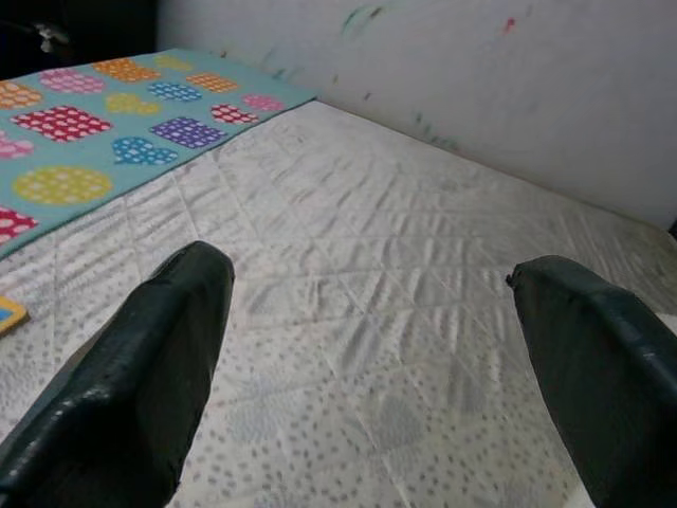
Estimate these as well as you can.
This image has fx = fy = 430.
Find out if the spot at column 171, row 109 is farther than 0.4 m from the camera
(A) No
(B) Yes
B
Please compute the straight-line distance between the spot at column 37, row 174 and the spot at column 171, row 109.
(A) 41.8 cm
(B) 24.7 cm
A
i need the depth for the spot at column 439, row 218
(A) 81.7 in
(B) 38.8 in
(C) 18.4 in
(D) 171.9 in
B
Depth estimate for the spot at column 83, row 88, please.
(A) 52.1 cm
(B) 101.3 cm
B
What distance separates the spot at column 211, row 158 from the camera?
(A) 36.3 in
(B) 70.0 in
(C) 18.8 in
A
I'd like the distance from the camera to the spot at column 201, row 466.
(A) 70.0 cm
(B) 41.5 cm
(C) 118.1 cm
B
